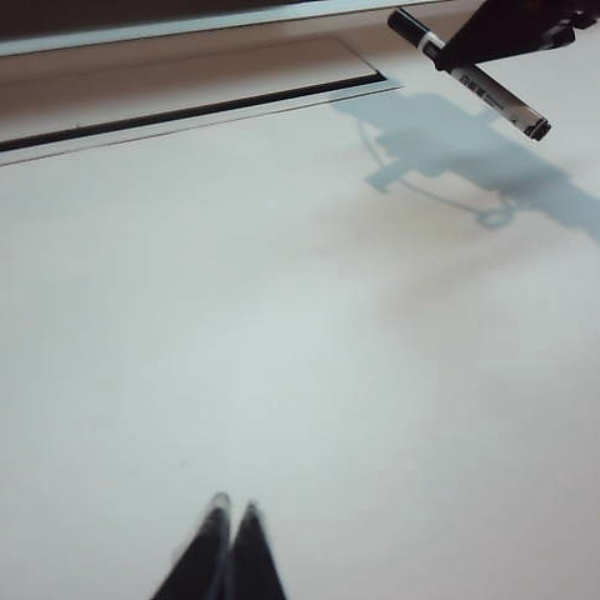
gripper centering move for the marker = Right: 167 millimeters; up: 0 millimeters
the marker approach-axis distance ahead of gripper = 339 millimeters
